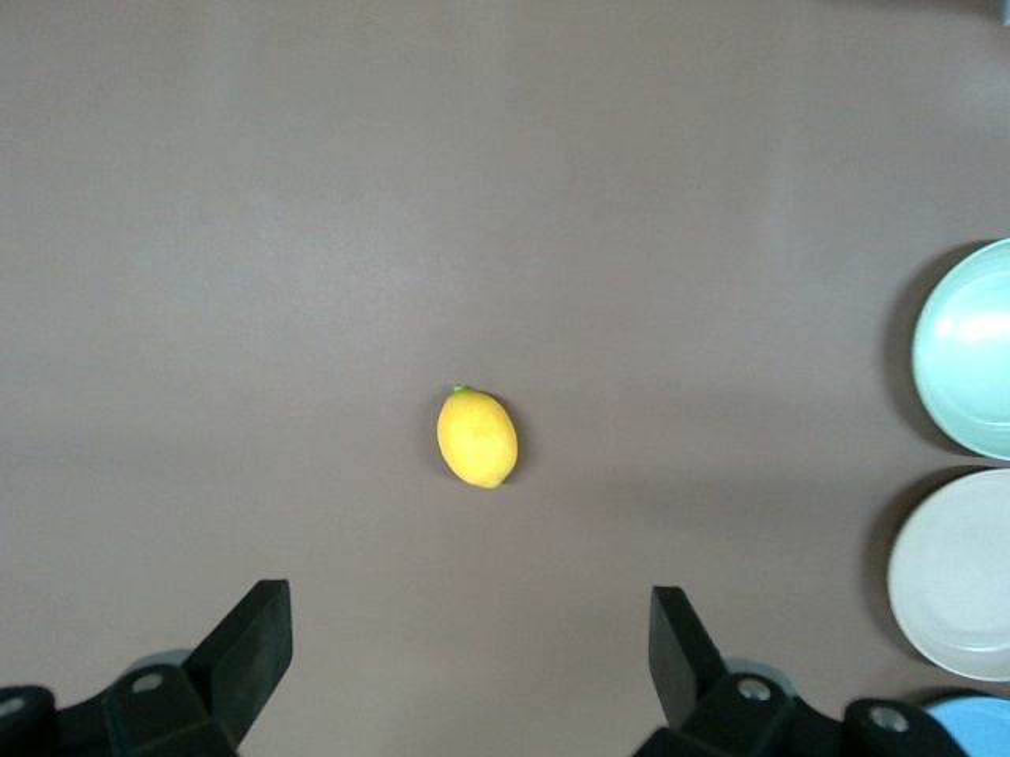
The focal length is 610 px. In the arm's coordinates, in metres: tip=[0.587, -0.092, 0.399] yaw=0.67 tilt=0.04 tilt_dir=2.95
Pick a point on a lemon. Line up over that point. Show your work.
Lemon: at (478, 442)
Spot straight below the gripper: (511, 433)
Error right in the image ≈ -0.028 m
Error up in the image ≈ -0.006 m
Image right, in the arm's axes = (cos(yaw), sin(yaw)) = (cos(0.67), sin(0.67)) = (0.784, 0.621)
Image up, in the arm's axes = (-sin(yaw), cos(yaw)) = (-0.621, 0.784)
Move = error right × image right + error up × image up = -0.028 × (0.784, 0.621) + (-0.006) × (-0.621, 0.784) = (-0.018, -0.022) m
Goal = tip + move = (0.587, -0.092) + (-0.018, -0.022) = (0.569, -0.114) m
Length of the move = √((-0.018)² + (-0.022)²) = 0.028 m
Lined up already (within 0.02 m)? 0.028 ≥ 0.02, so no
